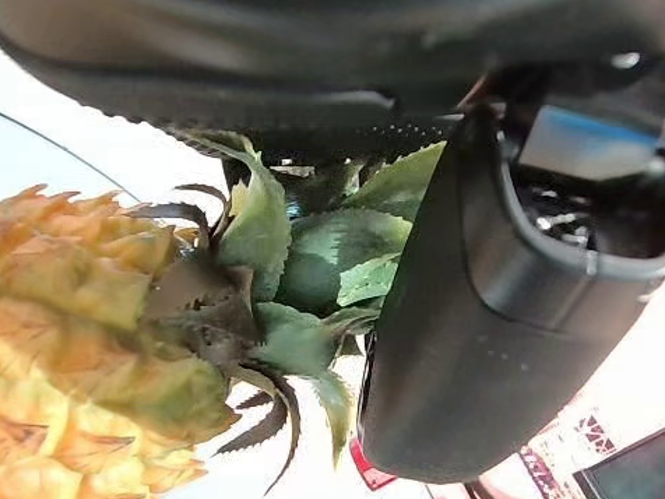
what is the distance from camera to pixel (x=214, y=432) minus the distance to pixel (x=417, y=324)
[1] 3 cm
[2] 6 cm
1
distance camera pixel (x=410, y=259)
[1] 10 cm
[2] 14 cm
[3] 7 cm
3
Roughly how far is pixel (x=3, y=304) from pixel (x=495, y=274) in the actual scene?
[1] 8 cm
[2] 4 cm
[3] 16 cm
1
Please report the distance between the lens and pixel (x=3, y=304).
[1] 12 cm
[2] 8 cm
2
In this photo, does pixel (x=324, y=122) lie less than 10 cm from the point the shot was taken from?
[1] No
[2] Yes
2
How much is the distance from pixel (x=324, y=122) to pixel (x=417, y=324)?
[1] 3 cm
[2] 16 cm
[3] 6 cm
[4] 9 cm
1
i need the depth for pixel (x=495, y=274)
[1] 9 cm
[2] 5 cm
2
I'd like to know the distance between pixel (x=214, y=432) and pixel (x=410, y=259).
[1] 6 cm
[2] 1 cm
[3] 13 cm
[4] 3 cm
1
